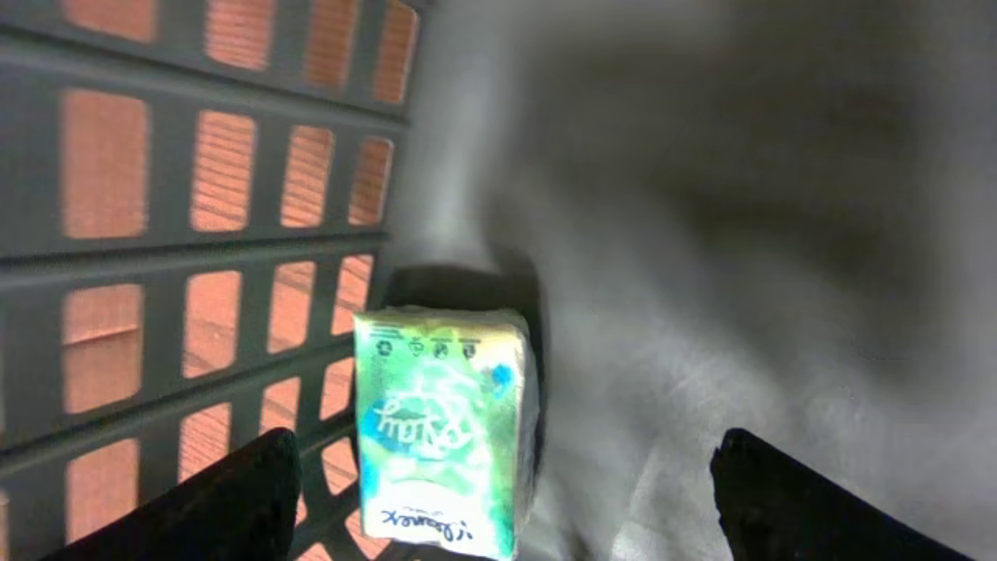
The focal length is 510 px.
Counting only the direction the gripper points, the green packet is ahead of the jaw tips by 44 millimeters.
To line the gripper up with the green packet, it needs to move 15 millimeters to the left.
